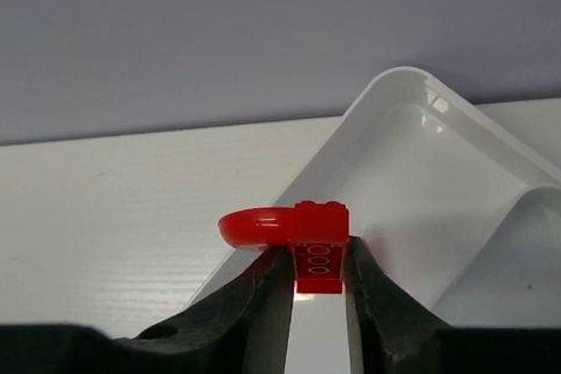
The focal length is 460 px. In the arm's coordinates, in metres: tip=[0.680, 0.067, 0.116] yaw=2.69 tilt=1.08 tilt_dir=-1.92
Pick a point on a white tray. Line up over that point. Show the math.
White tray: at (421, 89)
Spot straight below the gripper: (318, 247)
Offset right in the image ≈ 0.034 m
Offset up in the image ≈ 0.074 m
Image right, in the arm's axes = (cos(yaw), sin(yaw)) = (cos(2.69), sin(2.69)) = (-0.900, 0.436)
Image up, in the arm's axes = (-sin(yaw), cos(yaw)) = (-0.436, -0.900)
Move = offset right · image right + offset up · image up = 0.034 · (-0.900, 0.436) + 0.074 · (-0.436, -0.900) = (-0.063, -0.052) m
Goal = tip + move = (0.680, 0.067) + (-0.063, -0.052) = (0.617, 0.015) m
Length of the move = √((-0.063)² + (-0.052)²) = 0.082 m
Lined up before the move (within 0.02 m)? 0.082 ≥ 0.02, so no
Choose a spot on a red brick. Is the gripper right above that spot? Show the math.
Red brick: at (320, 227)
Spot straight below the gripper: (318, 247)
Offset right in the image ≈ 0.008 m
Offset up in the image ≈ 0.003 m
Image right, in the arm's axes = (cos(yaw), sin(yaw)) = (cos(2.69), sin(2.69)) = (-0.900, 0.436)
Image up, in the arm's axes = (-sin(yaw), cos(yaw)) = (-0.436, -0.900)
Move = offset right · image right + offset up · image up = 0.008 · (-0.900, 0.436) + 0.003 · (-0.436, -0.900) = (-0.009, 0.001) m
Goal = tip + move = (0.680, 0.067) + (-0.009, 0.001) = (0.671, 0.068) m
Length of the move = √((-0.009)² + 0.001²) = 0.009 m
Lined up (within 0.02 m)? 0.009 < 0.02, so yes
